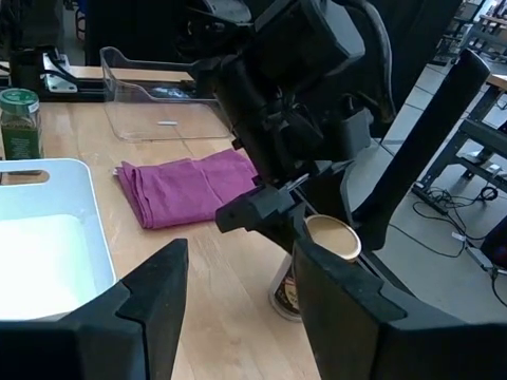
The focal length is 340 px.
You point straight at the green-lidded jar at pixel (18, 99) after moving 0.238 m left and 0.016 m up.
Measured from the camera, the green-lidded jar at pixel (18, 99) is 0.412 m away.
